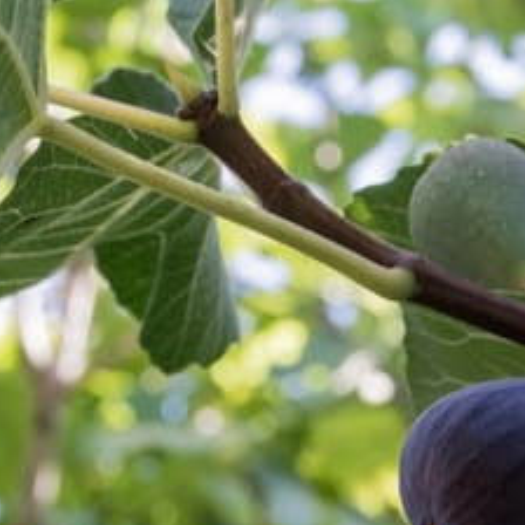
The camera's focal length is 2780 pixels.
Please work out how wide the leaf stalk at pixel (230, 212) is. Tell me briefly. Something like 0.5 cm.
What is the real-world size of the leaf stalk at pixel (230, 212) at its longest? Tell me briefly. Roughly 8.3 cm at its longest.
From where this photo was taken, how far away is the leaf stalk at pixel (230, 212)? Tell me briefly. 57.2 cm or so.
